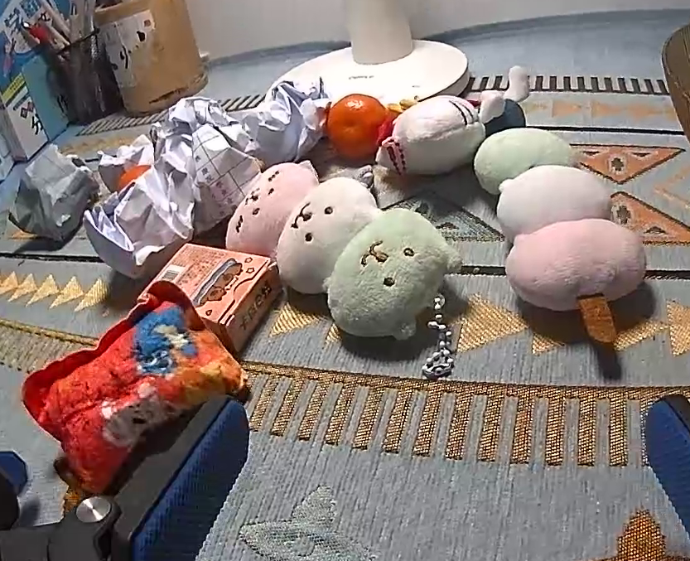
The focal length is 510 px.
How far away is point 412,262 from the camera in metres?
0.185

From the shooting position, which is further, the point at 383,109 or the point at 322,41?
the point at 322,41

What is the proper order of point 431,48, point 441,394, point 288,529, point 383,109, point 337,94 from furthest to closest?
point 431,48 → point 337,94 → point 383,109 → point 441,394 → point 288,529

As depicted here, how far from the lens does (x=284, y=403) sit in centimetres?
18.8

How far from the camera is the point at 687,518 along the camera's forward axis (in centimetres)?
7.5

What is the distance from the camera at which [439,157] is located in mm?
241

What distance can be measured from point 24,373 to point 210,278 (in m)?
0.131

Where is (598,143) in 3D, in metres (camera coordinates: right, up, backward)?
(0.147, 0.081, -0.266)

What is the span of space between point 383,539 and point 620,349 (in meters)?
0.108

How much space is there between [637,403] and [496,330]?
6.1 centimetres

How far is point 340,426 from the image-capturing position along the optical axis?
0.575ft

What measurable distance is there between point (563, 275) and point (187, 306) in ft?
0.474

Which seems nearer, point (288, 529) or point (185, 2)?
point (288, 529)

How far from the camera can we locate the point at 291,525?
0.498 ft

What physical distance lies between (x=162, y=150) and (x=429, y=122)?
0.544 ft

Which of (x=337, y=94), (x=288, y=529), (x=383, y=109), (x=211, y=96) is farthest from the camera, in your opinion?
(x=211, y=96)

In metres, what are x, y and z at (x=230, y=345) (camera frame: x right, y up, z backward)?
(-0.048, -0.027, -0.208)

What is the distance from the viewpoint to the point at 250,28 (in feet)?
1.583

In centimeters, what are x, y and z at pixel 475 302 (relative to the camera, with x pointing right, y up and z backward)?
(5.2, -0.9, -20.2)

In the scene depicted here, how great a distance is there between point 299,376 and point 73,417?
0.094 m

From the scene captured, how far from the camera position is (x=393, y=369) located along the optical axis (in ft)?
0.617

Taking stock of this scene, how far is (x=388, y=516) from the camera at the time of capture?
14.7cm

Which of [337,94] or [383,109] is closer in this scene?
[383,109]
